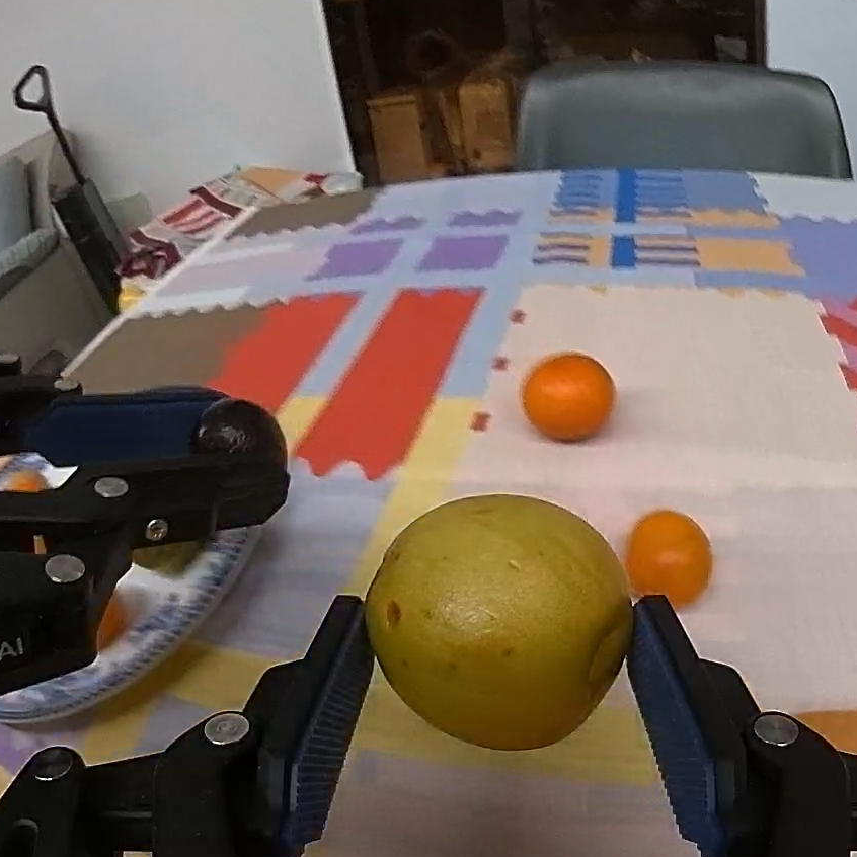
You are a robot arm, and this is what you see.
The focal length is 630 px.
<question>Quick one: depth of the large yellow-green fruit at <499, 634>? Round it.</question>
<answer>The camera is 9 cm from the large yellow-green fruit at <499, 634>.</answer>
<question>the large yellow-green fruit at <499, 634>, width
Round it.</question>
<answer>Approximately 4 cm.</answer>
